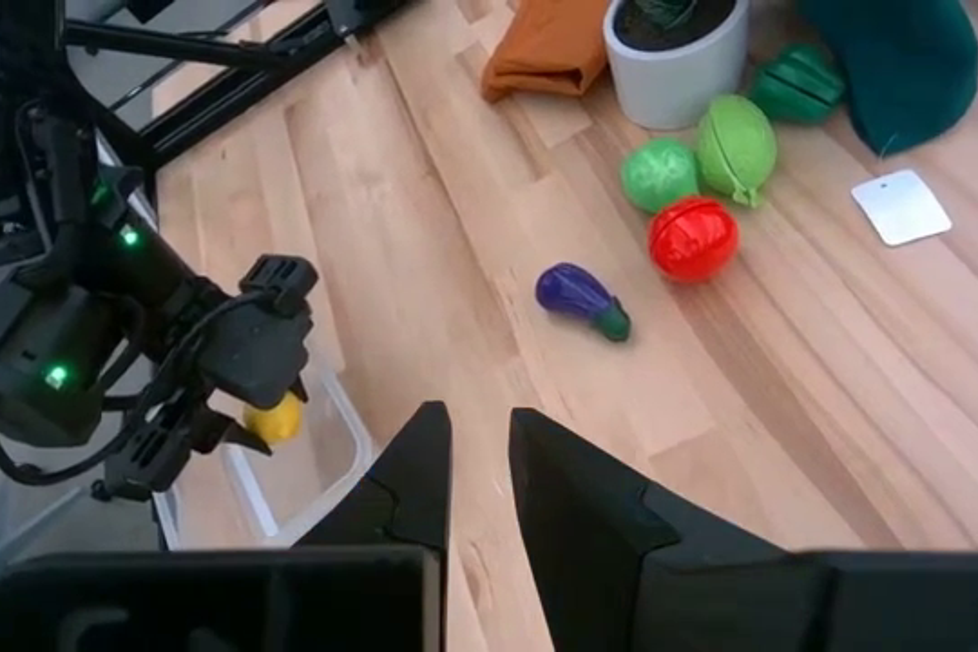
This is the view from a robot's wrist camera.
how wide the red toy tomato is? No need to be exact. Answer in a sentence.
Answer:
The red toy tomato is roughly 54 millimeters across.
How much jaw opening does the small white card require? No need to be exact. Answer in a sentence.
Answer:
The small white card measures 39 millimeters across.
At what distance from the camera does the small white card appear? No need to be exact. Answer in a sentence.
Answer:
The z-distance from the camera to the small white card is 370 millimeters.
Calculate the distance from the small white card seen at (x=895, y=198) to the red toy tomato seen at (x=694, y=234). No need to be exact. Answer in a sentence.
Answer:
The straight-line distance between the small white card seen at (x=895, y=198) and the red toy tomato seen at (x=694, y=234) is 133 millimeters.
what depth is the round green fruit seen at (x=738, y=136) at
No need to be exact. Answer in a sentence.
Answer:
The distance between the lens and the round green fruit seen at (x=738, y=136) is 390 millimeters.
